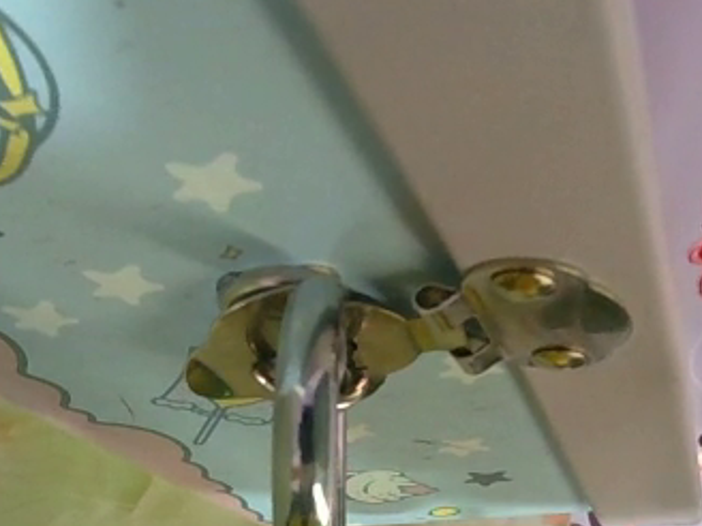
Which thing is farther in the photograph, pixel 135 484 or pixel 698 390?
pixel 698 390

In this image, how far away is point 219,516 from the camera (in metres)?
0.162

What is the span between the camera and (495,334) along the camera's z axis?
0.075 metres

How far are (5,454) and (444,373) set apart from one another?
6.6 cm

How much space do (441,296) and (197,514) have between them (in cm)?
10.1

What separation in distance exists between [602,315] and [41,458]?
3.39 inches

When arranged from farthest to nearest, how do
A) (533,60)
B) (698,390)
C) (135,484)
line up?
(698,390) > (135,484) > (533,60)

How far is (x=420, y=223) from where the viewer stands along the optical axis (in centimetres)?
6.4

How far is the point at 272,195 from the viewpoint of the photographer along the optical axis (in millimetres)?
61

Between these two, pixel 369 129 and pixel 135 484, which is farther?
pixel 135 484

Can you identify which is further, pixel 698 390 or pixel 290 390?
pixel 698 390

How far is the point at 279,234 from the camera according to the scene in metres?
0.065

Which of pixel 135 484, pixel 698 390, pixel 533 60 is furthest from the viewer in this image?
pixel 698 390

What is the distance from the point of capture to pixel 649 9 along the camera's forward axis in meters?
0.640

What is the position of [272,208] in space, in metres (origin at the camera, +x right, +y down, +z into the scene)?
(-0.006, -0.004, 0.062)

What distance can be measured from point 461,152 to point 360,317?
0.067 ft

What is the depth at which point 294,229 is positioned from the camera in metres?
0.064

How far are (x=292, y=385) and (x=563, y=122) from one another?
2.8cm

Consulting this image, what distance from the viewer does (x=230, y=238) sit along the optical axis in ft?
0.216

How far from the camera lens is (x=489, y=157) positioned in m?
0.057

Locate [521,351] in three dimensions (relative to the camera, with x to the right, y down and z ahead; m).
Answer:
(0.015, 0.008, 0.077)

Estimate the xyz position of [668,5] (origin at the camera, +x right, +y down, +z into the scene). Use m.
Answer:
(0.228, -0.184, 0.636)
